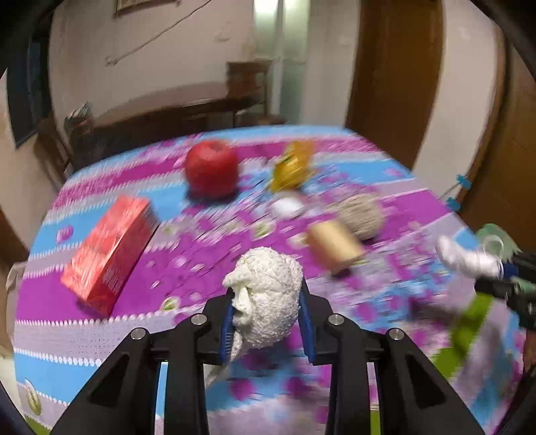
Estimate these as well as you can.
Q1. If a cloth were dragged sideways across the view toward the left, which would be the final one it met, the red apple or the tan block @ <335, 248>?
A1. the red apple

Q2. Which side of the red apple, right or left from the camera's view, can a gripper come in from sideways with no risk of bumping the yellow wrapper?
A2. left

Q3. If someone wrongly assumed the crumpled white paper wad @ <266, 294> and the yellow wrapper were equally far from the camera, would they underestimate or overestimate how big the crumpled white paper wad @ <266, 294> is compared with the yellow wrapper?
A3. overestimate

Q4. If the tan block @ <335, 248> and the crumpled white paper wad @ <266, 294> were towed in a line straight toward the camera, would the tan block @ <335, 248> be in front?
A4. no

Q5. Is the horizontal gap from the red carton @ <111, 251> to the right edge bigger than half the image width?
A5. yes

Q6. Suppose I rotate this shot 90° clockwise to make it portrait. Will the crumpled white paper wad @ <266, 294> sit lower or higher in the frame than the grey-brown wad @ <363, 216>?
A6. higher

